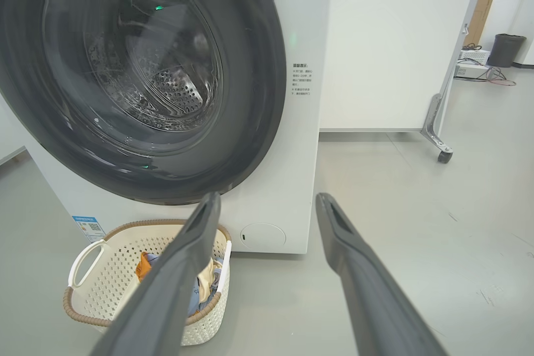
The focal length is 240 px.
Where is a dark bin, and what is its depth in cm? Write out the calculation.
Pixel: (508, 43)
Edge pixels: (493, 46), (517, 54)
Span in pixels = sqrt((517 - 493)**2 + (54 - 46)**2) = 25 px
Actual span ~ 22.4 cm
Distance from the camera = focal length * actual span / span in pixels = 240 * 22.4 / 25 = 215.0 cm
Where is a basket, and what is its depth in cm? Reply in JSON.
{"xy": [92, 298], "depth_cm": 46.1}
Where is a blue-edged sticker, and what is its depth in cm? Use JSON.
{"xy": [88, 224], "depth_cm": 58.7}
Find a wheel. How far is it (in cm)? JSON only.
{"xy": [444, 156], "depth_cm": 93.8}
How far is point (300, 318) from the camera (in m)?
0.507
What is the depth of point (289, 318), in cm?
50.8
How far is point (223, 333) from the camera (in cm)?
48.8
